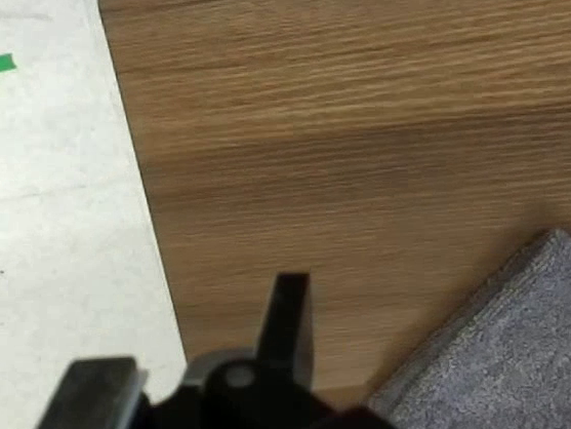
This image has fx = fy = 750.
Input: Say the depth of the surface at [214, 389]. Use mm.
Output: around 115 millimeters
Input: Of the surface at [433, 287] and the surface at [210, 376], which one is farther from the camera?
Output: the surface at [433, 287]
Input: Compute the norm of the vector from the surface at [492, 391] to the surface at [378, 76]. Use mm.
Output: around 218 millimeters
